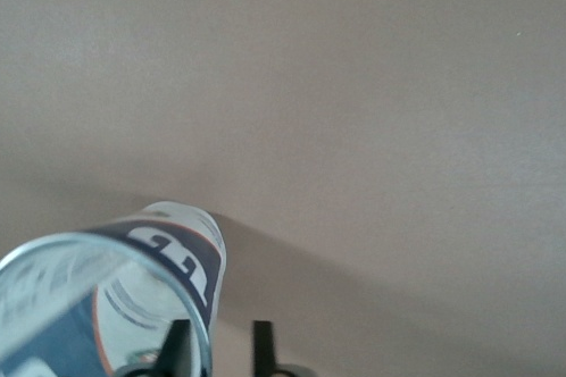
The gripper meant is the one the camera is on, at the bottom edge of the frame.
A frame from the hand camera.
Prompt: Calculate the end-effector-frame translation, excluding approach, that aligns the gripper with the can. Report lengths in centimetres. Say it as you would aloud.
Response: Seven centimetres to the left, one centimetre up

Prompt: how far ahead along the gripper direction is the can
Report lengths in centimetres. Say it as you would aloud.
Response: Four centimetres

